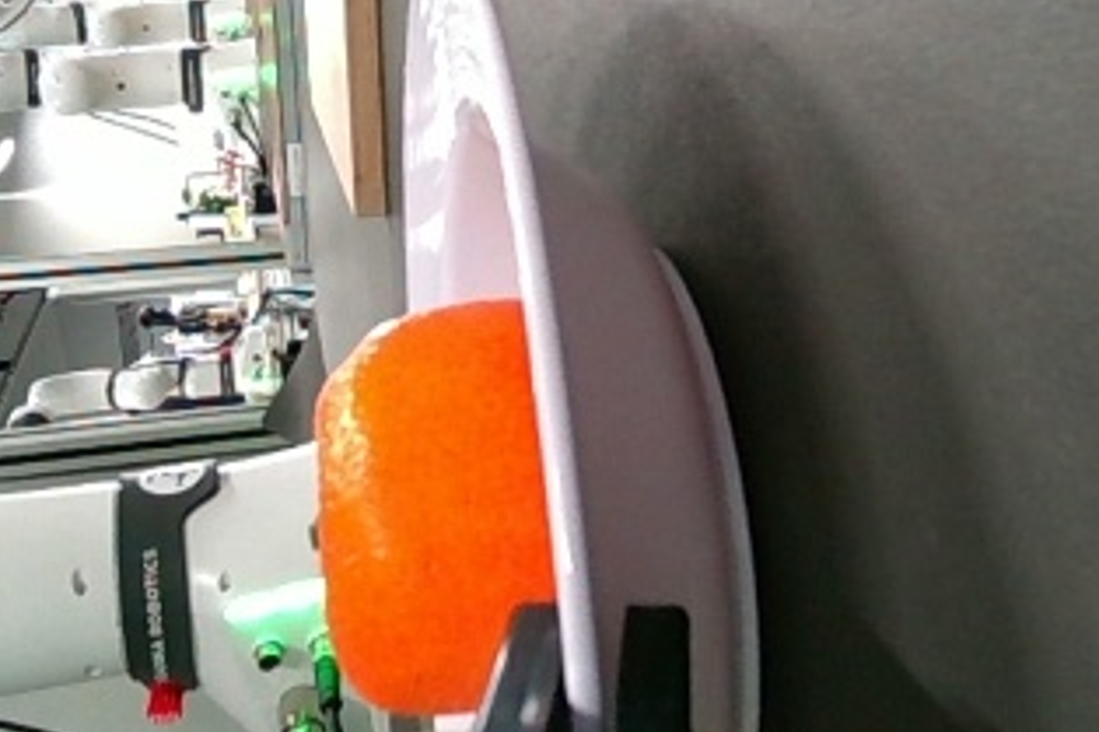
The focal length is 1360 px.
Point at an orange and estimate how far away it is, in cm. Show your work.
Location: (428, 450)
Edge pixels: (411, 317), (452, 710)
Span in the image = √((452 - 411)² + (710 - 317)²) = 395 px
True span ≈ 5.9 cm
Distance from the camera = focal length · true span / span in the image = 1360 · 5.9 / 395 = 20.3 cm
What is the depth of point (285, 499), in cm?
76.5
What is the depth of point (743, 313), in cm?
20.3
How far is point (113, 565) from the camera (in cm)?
72.4
